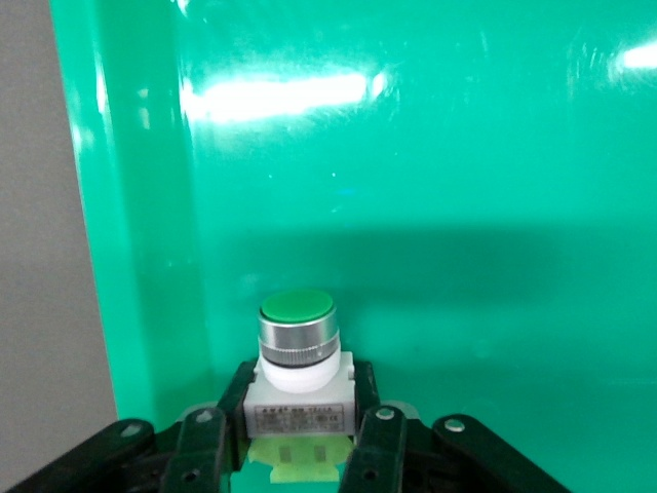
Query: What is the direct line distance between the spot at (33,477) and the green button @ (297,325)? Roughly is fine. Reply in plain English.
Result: Approximately 7cm.
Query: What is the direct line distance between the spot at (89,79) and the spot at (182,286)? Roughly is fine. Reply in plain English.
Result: Approximately 7cm.
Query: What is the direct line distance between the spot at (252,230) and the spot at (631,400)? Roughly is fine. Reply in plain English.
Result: Approximately 16cm.
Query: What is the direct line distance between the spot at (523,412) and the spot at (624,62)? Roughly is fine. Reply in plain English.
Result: Approximately 13cm.
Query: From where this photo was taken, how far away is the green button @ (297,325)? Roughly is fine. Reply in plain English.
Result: I'd say 12cm.
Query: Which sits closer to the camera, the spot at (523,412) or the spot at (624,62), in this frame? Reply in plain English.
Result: the spot at (624,62)
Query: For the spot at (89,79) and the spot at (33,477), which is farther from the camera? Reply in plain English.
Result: The spot at (89,79) lies farther out.
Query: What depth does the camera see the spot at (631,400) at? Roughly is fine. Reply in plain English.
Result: Roughly 15cm from the viewpoint.
